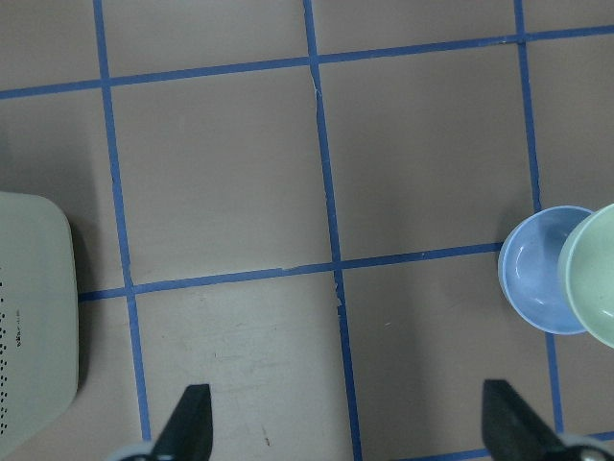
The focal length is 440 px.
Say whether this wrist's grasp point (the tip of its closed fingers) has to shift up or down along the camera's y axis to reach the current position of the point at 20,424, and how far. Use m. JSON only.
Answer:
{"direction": "down", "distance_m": 0.119}

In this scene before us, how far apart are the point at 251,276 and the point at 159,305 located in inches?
4.44

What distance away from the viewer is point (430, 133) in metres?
0.520

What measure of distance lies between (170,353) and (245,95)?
1.029ft

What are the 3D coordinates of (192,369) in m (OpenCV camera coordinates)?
(-0.139, 0.163, 0.519)

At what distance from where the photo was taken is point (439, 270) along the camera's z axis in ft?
1.712

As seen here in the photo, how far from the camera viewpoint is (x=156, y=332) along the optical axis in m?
0.518

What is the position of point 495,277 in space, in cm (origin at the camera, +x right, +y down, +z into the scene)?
(21.8, 5.6, 52.4)

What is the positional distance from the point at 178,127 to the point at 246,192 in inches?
4.27

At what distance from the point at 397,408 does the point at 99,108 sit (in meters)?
0.495

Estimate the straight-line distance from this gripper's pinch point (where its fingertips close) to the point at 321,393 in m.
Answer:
0.384

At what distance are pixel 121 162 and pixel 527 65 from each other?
1.601 ft

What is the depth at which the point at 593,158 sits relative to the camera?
52.3cm

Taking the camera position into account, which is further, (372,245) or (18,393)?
(372,245)

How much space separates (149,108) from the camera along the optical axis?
51.5 cm

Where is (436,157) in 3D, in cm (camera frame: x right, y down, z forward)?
(14.7, -8.4, 52.0)

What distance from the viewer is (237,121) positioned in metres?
0.517

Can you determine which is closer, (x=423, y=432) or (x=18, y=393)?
(x=18, y=393)

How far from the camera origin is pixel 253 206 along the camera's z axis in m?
0.518

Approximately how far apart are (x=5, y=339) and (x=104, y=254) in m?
0.149

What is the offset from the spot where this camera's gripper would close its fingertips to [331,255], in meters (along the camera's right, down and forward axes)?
(0.012, -0.028, 0.359)

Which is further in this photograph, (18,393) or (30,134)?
(30,134)

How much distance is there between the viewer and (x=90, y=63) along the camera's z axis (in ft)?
1.685

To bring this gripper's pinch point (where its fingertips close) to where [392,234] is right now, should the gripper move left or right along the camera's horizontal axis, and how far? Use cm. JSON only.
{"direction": "right", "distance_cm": 8.4}

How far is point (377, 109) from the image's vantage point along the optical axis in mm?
519
